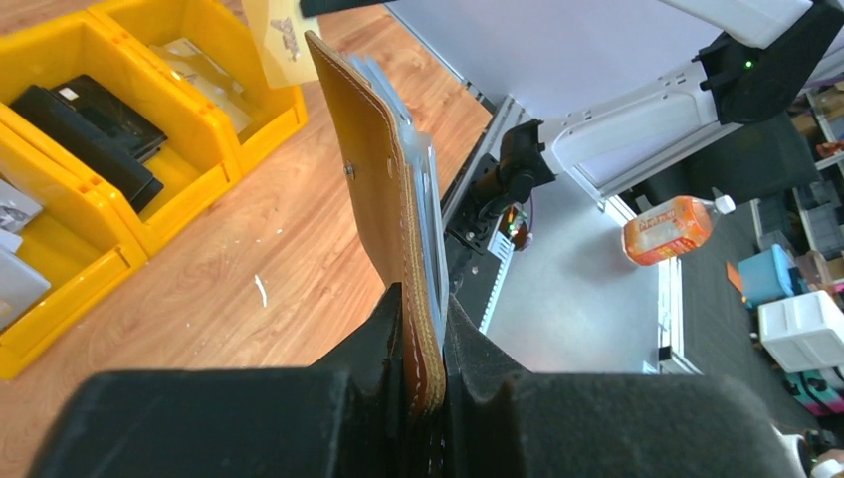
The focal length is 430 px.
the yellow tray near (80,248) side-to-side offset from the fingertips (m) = left 0.295
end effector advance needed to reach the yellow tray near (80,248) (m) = 0.138
